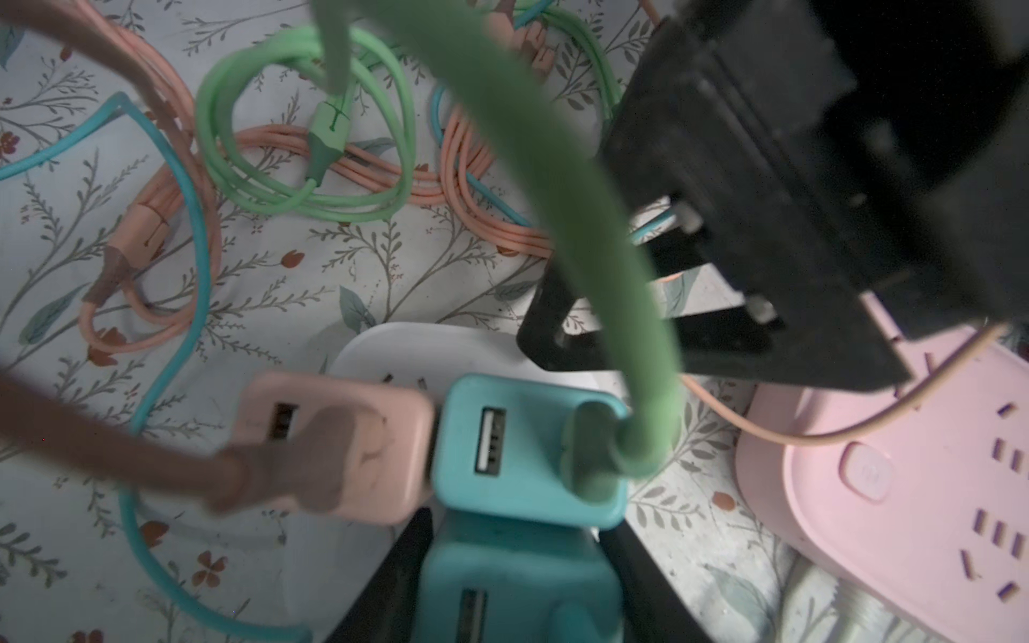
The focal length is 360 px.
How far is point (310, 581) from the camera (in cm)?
13.2
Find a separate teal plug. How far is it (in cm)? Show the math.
Position in the image: (516, 581)
Endpoints: (420, 577), (617, 577)
Span in pixels = 617 - 420 = 197 px
Real span ≈ 3.7 cm
Depth = focal length · real span / span in pixels = 360 · 3.7 / 197 = 6.8 cm
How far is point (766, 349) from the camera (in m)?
0.07
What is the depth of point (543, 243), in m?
0.16
